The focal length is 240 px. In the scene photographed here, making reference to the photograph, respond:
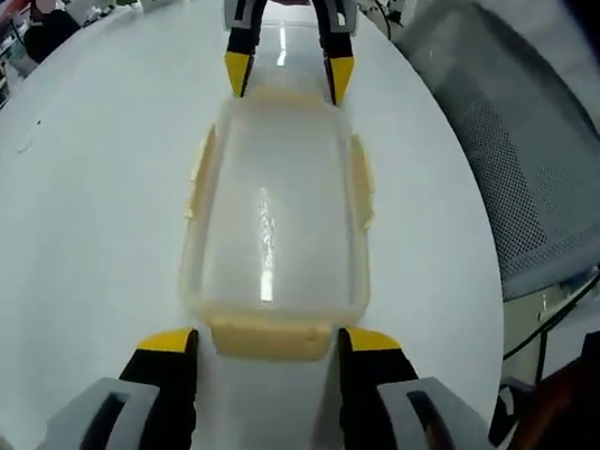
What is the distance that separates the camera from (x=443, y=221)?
0.537 ft

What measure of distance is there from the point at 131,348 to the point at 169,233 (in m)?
0.09

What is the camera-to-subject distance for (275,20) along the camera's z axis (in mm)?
293

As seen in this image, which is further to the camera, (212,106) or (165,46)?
(165,46)

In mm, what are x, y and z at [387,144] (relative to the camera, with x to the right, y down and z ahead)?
(77, -68, 187)

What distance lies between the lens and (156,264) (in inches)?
5.25

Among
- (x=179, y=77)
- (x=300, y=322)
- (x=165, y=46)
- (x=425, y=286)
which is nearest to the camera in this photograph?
(x=300, y=322)

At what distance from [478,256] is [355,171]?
128mm

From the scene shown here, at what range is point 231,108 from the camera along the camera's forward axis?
0.19 meters

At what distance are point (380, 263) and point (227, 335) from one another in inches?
4.00

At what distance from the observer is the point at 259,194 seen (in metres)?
0.16

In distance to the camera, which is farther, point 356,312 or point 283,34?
point 283,34

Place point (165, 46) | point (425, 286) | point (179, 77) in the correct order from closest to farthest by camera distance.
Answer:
point (425, 286) → point (179, 77) → point (165, 46)

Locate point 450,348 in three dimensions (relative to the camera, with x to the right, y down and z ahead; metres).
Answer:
(0.109, 0.088, 0.127)

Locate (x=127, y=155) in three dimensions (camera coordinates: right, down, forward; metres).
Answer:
(-0.154, -0.063, 0.165)

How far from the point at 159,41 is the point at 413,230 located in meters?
0.47

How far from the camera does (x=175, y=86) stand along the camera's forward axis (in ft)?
0.67

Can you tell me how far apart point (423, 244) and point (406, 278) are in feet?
0.10

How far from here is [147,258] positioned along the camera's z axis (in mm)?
134

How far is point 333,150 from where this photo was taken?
17.8 centimetres

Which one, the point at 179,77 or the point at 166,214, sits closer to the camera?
the point at 166,214

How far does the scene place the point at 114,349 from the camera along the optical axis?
0.11m

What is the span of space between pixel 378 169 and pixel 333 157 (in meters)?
0.04
